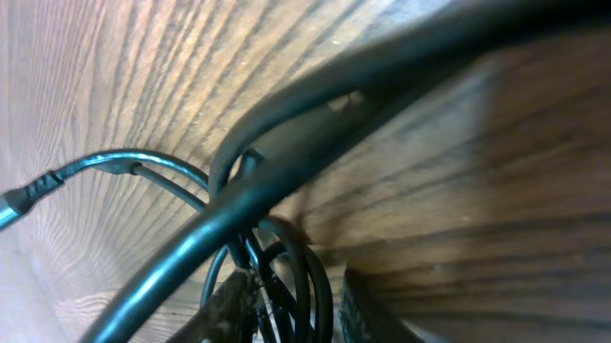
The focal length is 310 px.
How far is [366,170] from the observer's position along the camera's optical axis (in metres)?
0.081

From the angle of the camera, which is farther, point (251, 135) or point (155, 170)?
point (155, 170)

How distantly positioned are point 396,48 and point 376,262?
0.057m

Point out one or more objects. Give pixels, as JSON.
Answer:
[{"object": "thick blurred cord", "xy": [220, 219]}]

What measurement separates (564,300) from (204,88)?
0.377ft

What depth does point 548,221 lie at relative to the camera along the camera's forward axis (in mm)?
60

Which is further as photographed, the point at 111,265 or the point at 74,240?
the point at 74,240

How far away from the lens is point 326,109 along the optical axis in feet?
0.261

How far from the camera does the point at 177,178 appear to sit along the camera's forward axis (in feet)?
0.471

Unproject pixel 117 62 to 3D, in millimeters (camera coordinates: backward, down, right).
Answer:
(-144, -50, -87)

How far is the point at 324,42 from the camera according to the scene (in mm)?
77

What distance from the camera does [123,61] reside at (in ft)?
0.461

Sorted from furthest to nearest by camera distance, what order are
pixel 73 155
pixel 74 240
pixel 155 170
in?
1. pixel 74 240
2. pixel 73 155
3. pixel 155 170

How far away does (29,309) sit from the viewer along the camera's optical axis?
0.629 meters

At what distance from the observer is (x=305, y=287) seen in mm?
78

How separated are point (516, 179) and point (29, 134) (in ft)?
1.269

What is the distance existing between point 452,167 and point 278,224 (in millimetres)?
57

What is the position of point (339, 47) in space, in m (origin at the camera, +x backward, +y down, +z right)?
(-0.075, -0.030, 0.009)
